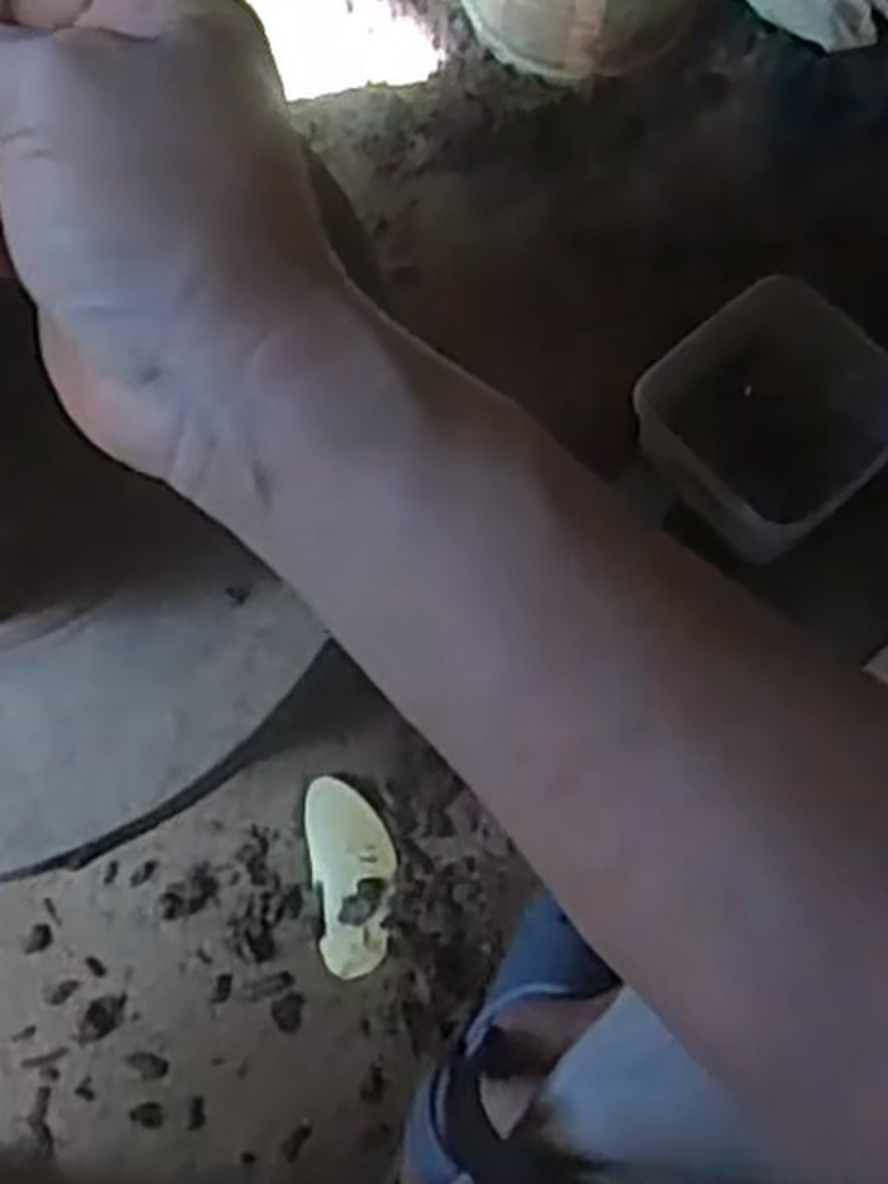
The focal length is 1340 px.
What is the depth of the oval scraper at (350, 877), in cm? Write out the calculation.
Edges: (334, 776), (359, 978)
Actual span ≈ 12.1 cm
Span in the image = √((359 - 334)² + (978 - 776)²) = 204 px
Distance = focal length × actual span / span in the image = 1340 × 12.1 / 204 = 79.5 cm
